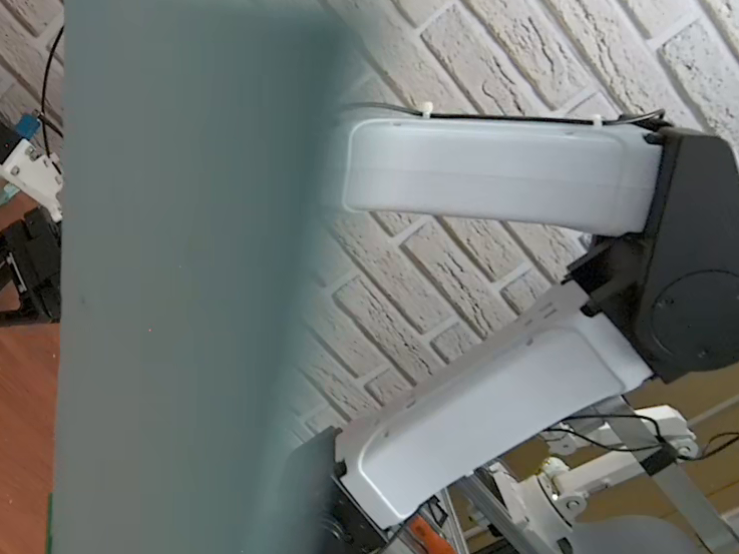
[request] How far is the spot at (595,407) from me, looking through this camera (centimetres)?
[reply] 50.5 cm
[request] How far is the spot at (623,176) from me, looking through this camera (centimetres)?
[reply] 46.4 cm
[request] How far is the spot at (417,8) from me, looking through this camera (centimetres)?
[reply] 68.4 cm
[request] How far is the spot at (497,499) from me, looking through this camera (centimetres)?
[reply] 140.5 cm
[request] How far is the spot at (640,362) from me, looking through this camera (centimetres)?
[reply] 49.2 cm
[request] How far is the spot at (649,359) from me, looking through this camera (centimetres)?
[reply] 48.6 cm
